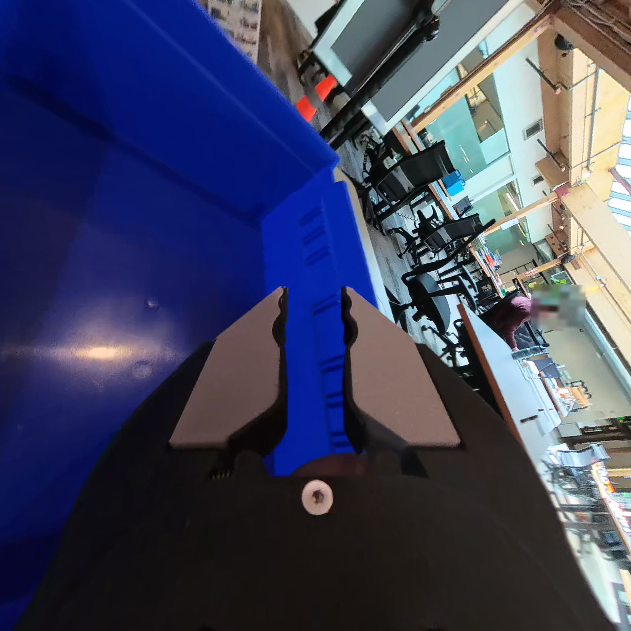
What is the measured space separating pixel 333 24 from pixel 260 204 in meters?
0.39

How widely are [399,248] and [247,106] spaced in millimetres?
3851

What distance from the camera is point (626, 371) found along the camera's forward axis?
15.996 feet

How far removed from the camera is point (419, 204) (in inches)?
190.68

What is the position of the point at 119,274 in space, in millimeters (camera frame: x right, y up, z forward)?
(-119, 25, 162)

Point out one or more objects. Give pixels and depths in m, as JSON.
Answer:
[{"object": "person", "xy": [510, 313], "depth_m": 2.547}, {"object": "blue box", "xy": [191, 189], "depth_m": 0.232}]

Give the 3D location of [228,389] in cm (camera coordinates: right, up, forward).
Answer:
(-2.5, -2.1, 7.6)

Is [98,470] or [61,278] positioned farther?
[61,278]

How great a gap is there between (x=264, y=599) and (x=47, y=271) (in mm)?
175

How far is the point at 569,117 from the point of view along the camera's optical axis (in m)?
4.96

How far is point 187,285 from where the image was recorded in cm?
19.3

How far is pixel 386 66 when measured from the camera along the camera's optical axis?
1.535 feet

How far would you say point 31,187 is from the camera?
146 millimetres

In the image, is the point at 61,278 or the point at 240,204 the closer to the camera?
the point at 61,278

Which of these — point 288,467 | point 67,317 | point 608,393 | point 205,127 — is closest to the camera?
point 67,317

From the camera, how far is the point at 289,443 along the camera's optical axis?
179 millimetres

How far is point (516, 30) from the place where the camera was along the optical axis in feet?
15.10

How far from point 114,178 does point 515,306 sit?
3073mm
